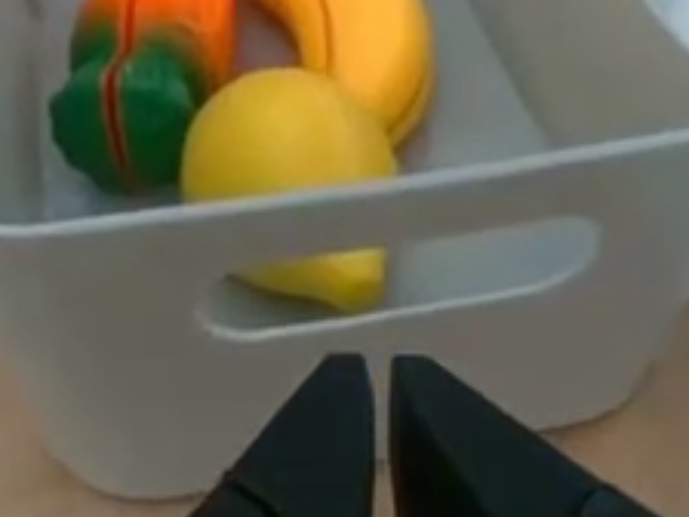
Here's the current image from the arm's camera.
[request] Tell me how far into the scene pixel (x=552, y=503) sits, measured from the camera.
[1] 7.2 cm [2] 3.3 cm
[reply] 1
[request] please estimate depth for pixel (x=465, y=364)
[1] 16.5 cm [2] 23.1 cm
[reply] 1
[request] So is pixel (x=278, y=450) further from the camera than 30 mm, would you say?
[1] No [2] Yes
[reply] 2
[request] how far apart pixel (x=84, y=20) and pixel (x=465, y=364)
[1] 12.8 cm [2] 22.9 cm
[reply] 1
